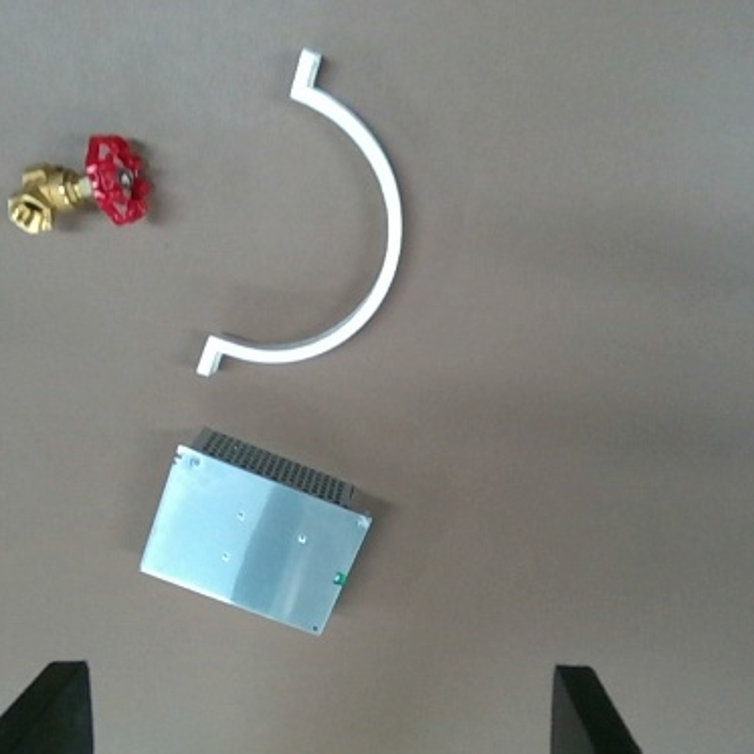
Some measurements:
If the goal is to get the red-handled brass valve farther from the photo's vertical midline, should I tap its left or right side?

Right.

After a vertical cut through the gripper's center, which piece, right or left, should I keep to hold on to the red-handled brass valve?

Left.

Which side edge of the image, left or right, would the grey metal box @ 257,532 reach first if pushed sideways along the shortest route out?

Left.

